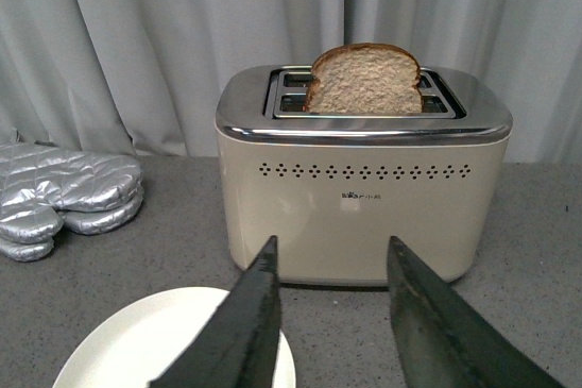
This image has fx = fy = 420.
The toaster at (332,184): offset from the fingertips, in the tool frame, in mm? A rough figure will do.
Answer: 26 millimetres to the right, 122 millimetres down and 205 millimetres forward
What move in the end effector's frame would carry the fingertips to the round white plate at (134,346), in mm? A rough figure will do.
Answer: 142 millimetres to the left, 256 millimetres down and 153 millimetres forward
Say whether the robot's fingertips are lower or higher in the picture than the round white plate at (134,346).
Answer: higher
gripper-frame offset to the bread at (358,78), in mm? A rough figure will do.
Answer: 47 millimetres to the right, 50 millimetres down and 251 millimetres forward
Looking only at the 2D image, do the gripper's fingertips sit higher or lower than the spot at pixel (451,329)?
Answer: higher
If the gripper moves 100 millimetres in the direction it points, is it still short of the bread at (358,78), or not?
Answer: yep
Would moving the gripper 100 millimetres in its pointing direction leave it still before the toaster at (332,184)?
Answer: yep
